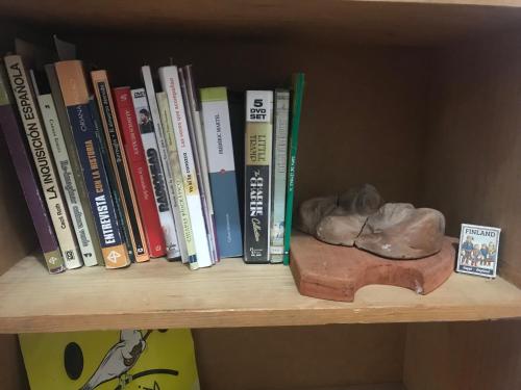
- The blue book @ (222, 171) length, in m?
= 0.189
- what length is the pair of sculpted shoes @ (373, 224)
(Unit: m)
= 0.164
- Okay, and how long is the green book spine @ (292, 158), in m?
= 0.207
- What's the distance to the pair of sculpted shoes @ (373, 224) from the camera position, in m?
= 0.646
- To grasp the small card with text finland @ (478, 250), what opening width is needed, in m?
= 0.041
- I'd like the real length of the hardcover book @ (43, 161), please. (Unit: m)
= 0.239
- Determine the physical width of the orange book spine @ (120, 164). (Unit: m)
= 0.016
